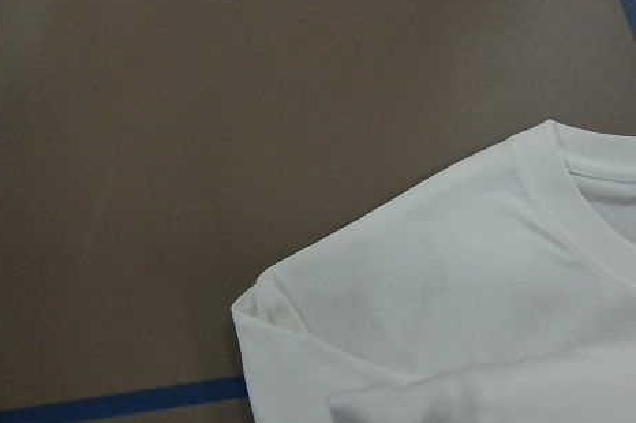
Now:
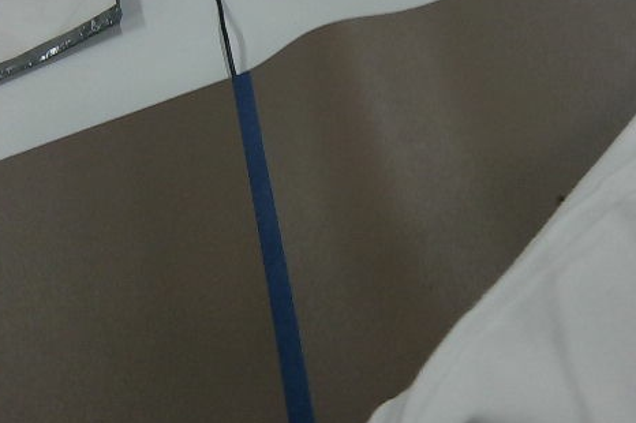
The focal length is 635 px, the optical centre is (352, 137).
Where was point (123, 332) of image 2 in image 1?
out of view
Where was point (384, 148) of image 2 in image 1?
out of view
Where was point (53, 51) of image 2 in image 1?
out of view
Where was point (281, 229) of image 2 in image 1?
out of view
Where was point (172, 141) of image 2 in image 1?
out of view
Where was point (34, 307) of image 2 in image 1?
out of view
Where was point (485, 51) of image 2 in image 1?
out of view
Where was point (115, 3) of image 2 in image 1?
out of view
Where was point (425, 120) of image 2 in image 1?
out of view
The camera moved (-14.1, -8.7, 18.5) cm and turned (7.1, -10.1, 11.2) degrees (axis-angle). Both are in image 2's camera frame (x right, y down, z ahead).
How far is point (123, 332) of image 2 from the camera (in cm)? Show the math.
Match in image 1: out of view, so can't triangulate
Depth: about 27.4 cm
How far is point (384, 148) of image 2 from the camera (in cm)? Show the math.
Match in image 1: out of view, so can't triangulate
Depth: about 28.7 cm
